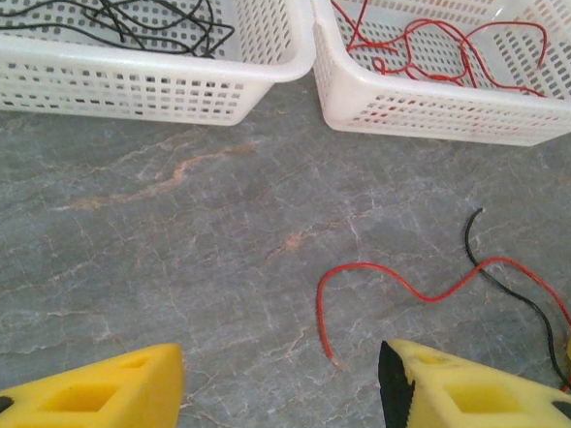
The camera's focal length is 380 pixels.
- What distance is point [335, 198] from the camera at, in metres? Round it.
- 0.36 m
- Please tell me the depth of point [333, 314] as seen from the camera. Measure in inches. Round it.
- 12 in
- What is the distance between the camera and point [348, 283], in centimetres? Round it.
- 32 cm
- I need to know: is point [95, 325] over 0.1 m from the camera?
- yes
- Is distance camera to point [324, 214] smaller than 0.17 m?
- no
